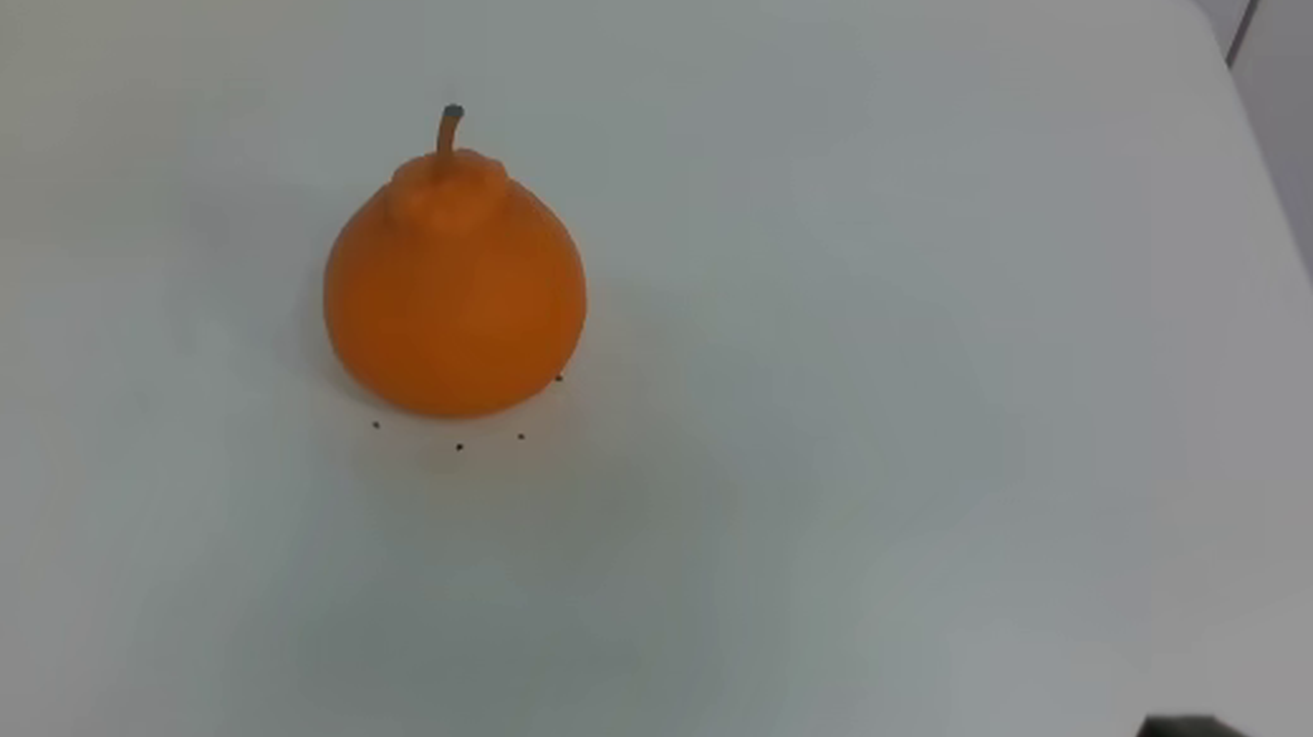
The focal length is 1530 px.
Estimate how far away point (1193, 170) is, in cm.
59.8
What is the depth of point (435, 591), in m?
0.458
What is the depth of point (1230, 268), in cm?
56.1
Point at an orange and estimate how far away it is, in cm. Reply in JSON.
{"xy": [458, 288], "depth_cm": 46.3}
